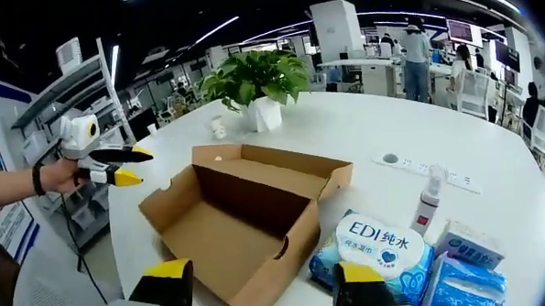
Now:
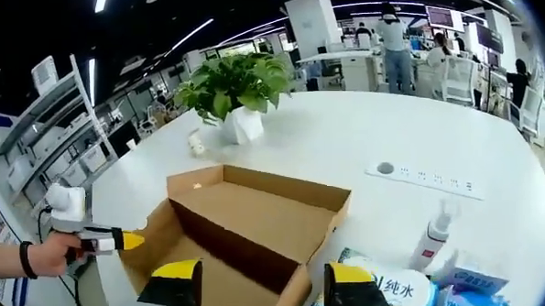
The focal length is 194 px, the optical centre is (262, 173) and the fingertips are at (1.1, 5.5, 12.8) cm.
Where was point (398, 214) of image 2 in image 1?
[398, 193]
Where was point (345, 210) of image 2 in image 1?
[348, 174]
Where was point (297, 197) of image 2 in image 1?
[306, 170]
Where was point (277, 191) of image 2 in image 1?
[290, 166]
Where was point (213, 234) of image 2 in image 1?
[230, 194]
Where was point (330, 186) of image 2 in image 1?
[335, 159]
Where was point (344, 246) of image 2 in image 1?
[349, 208]
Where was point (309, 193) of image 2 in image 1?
[317, 167]
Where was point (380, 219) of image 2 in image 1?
[381, 195]
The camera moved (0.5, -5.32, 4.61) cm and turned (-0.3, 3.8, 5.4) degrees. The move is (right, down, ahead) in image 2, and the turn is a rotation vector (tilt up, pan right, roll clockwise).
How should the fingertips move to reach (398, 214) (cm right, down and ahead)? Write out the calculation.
Match in image 1: (398, 193)
Lens distortion: too large to triangulate
Depth: about 26.1 cm
Right of the camera: about 22.9 cm
Down from the camera: about 7.0 cm
Offset = (right, down, depth) - fingertips = (22.9, 7.0, 26.1) - (1.1, 5.5, 12.8) = (21.8, 1.5, 13.3) cm
Would closing now pinch that exact spot? no
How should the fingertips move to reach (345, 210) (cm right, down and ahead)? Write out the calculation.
Match in image 1: (348, 174)
Lens distortion: too large to triangulate
Depth: about 27.5 cm
Right of the camera: about 12.7 cm
Down from the camera: about 5.8 cm
Offset = (right, down, depth) - fingertips = (12.7, 5.8, 27.5) - (1.1, 5.5, 12.8) = (11.6, 0.3, 14.7) cm
Would closing now pinch that exact spot? no
